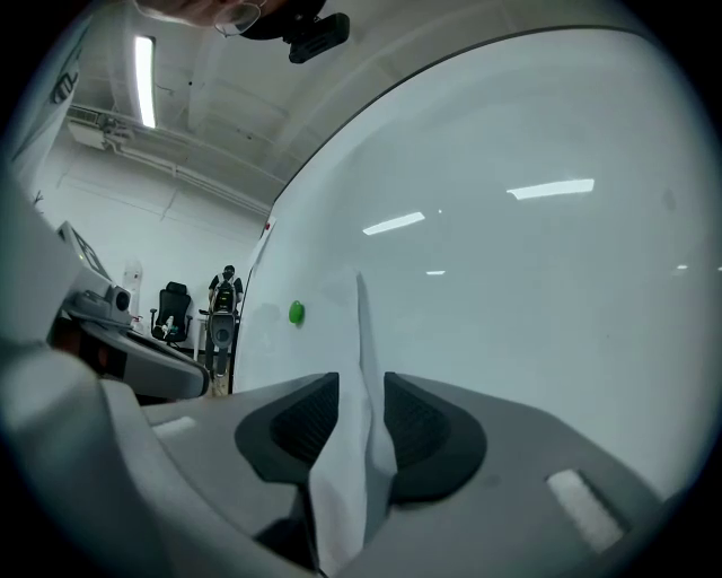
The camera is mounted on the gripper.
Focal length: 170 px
1. what is distance between the magnet at (296, 313) and the lifted sheet at (364, 371)
A) 20 centimetres
B) 31 centimetres
C) 13 centimetres
C)
2. How far back from the lens is the lifted sheet at (364, 371)?
A) 18 centimetres
B) 27 centimetres
C) 12 centimetres
C)
3. The magnet at (296, 313) closer than 30 centimetres to the lens?
A) No
B) Yes
B)
4. Which is farther from the spot the photo was taken from, point (353, 405) or point (241, 160)?
A) point (353, 405)
B) point (241, 160)
B)
5. Given point (223, 224) and point (460, 335), return the one closer to the camera.
A) point (460, 335)
B) point (223, 224)
A)
6. Of point (518, 286) and point (316, 251), which sits deeper in the scene?
A) point (316, 251)
B) point (518, 286)
A)
7. In three-dimensional space, how far apart are point (460, 335) and point (509, 312) (centimeters)?
3 centimetres
8. What's the distance from my viewpoint to point (509, 312)?
A) 4 centimetres
B) 7 centimetres
B)
